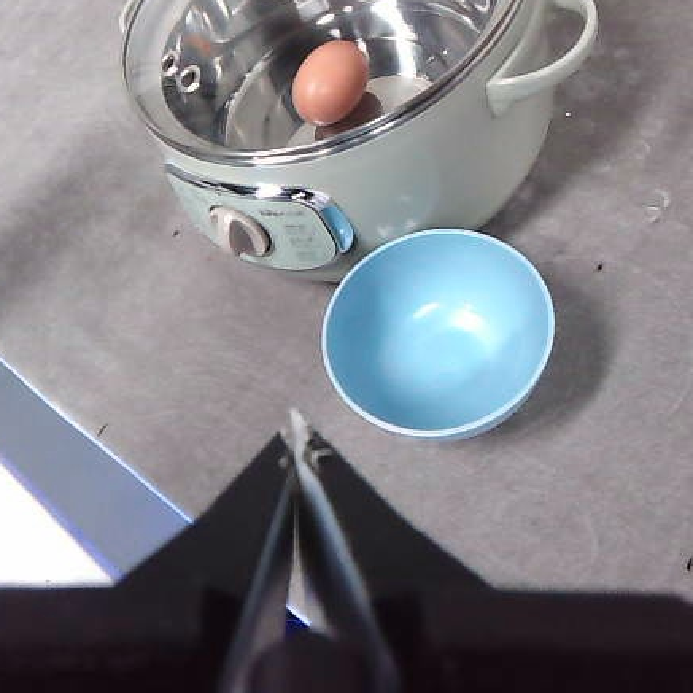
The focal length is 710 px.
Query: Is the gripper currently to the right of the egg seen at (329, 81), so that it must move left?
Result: no
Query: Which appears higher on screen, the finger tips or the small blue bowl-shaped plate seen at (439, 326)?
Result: The small blue bowl-shaped plate seen at (439, 326) is higher in the image.
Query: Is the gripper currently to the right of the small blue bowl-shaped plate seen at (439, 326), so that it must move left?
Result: no
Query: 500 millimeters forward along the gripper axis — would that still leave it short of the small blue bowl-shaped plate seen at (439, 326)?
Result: no
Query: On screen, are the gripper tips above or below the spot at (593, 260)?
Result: In the shot, the gripper tips are below the spot at (593, 260).
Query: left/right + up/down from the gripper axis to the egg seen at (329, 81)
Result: To line the gripper up with the egg seen at (329, 81) in its own frame, it should move 2.0 centimeters right and 4.3 centimeters up.
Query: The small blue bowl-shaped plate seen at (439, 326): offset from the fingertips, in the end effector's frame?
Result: Shift 8.4 centimeters right, 9.0 centimeters down and 27.4 centimeters forward.
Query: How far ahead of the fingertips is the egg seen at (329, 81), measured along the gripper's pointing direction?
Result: It's 34.5 centimeters.
